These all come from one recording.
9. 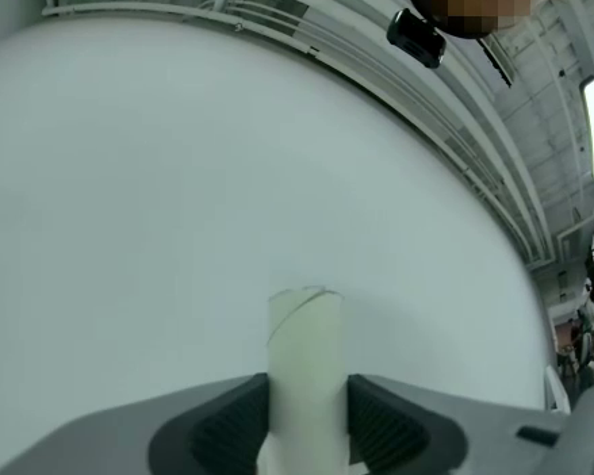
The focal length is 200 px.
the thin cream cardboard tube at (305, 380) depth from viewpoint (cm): 8.9
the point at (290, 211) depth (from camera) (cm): 34.6
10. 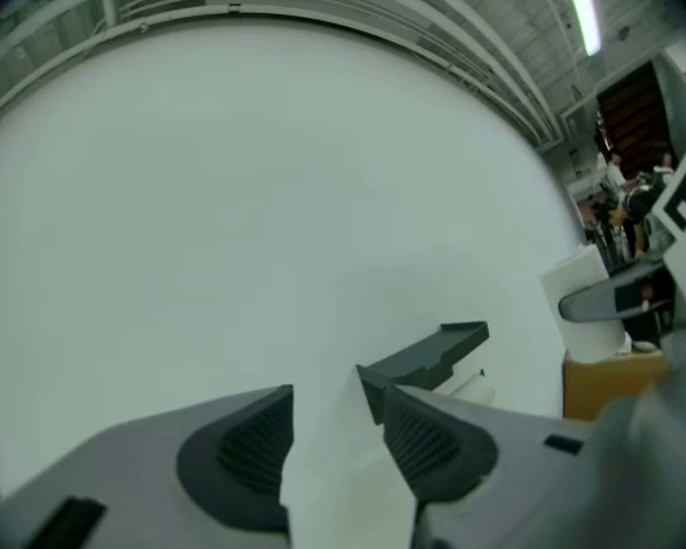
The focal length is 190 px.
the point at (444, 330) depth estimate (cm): 29.5
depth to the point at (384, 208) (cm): 33.1
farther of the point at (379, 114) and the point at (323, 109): point at (379, 114)
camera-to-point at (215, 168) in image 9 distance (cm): 32.9
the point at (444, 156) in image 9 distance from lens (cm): 129.3
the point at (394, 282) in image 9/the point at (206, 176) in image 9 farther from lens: point at (394, 282) in image 9
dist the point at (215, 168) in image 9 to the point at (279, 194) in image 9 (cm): 11.4
